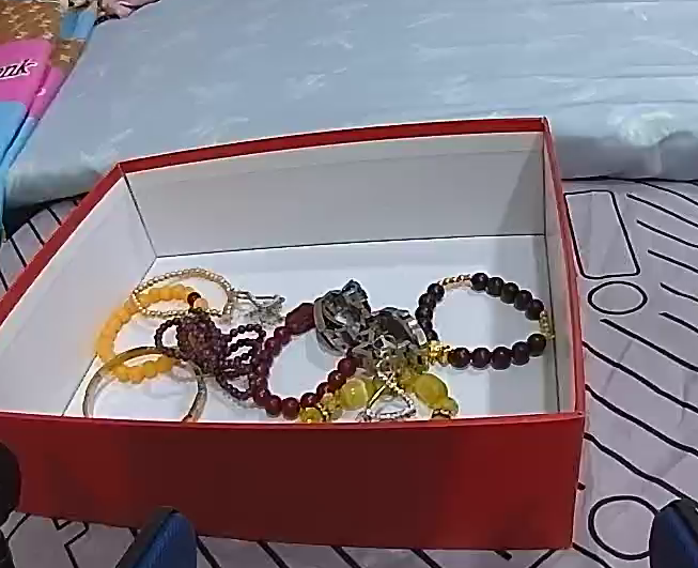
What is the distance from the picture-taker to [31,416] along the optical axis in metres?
0.192

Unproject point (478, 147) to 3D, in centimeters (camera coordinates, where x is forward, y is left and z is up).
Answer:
(30.5, -6.0, 6.5)

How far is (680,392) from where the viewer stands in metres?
0.229

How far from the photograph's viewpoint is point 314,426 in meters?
0.168

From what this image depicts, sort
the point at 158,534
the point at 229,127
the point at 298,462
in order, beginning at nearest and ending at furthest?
the point at 158,534, the point at 298,462, the point at 229,127

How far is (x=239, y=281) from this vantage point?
343 millimetres

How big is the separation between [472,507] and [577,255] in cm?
16.5

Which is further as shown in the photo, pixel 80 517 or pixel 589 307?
pixel 589 307

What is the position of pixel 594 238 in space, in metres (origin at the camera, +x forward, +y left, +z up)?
(0.316, -0.122, 0.024)

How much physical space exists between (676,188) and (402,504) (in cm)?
25.4

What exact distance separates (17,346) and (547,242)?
0.241 metres

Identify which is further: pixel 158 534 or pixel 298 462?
pixel 298 462

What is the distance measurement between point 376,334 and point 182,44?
475mm

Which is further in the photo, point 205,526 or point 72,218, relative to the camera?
point 72,218

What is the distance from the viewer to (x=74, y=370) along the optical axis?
30.1 centimetres

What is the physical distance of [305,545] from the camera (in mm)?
212

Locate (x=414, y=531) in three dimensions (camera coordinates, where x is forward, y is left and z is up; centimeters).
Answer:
(19.5, -1.9, -7.6)

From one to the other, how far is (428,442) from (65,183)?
38.2 cm

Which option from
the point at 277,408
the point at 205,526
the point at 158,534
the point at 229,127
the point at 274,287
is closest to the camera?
the point at 158,534

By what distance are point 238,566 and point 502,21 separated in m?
0.468

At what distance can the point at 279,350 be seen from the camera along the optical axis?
29.2 cm

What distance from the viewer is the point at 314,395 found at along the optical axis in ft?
0.856

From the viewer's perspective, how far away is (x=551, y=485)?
0.170 meters
